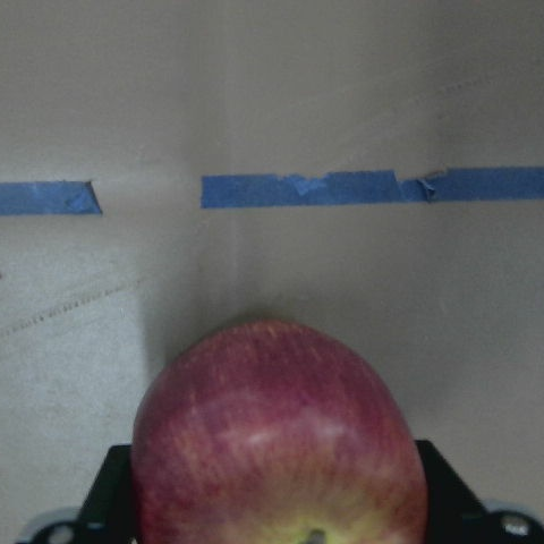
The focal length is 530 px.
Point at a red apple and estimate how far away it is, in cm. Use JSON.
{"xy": [273, 439], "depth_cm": 12.2}
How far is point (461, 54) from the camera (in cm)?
15.7
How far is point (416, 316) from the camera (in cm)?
17.0
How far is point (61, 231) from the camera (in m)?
0.166
